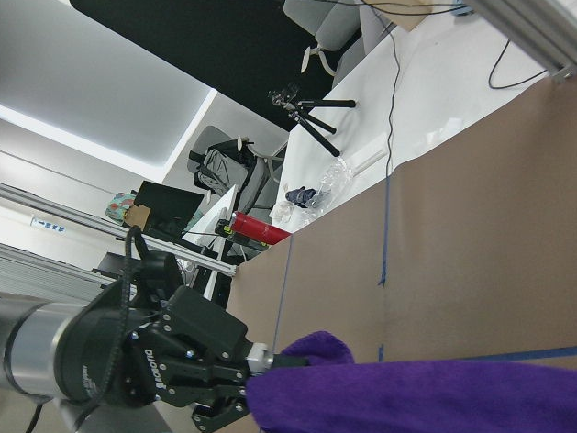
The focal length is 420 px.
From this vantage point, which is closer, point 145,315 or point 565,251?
point 145,315

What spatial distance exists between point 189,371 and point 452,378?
0.178 metres

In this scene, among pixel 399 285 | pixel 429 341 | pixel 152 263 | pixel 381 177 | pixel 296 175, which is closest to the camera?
pixel 152 263

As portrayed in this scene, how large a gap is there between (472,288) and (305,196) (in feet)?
2.761

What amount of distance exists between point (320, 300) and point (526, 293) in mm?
494

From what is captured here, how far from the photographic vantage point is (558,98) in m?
0.611

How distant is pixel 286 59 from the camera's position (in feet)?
9.308

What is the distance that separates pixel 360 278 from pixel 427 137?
383 millimetres

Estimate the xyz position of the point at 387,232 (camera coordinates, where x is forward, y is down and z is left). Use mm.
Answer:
(846, 32, -197)

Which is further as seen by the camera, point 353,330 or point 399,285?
point 353,330

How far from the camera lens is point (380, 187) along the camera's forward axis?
0.926 meters

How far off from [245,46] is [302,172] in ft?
5.236

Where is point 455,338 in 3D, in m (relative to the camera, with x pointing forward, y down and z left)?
(0.618, 0.178, -0.243)

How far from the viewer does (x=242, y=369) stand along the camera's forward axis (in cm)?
29.7

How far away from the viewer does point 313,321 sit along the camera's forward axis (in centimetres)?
96.9

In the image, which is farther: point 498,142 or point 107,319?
point 498,142

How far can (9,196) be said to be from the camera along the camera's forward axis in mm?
1193

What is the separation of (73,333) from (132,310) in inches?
1.74

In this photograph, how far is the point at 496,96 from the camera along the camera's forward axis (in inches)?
34.19

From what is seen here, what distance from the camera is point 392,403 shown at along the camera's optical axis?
0.827 feet

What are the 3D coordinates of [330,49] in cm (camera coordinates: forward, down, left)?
(255.5, -100.5, -25.4)

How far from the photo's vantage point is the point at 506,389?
24.4 cm

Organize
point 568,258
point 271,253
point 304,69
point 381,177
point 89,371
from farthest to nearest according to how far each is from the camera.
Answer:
point 304,69 > point 271,253 > point 381,177 > point 568,258 > point 89,371
